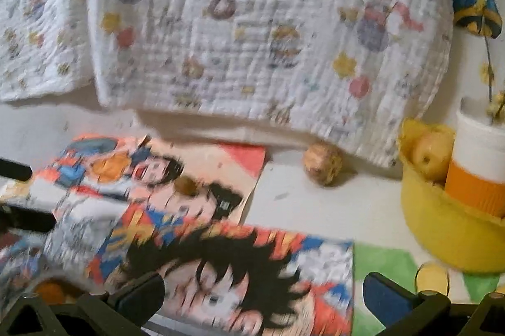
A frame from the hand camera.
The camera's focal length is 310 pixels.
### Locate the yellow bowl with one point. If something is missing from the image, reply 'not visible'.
(462, 242)

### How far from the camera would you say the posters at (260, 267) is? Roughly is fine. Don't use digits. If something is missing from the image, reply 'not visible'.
Twenty-nine centimetres.

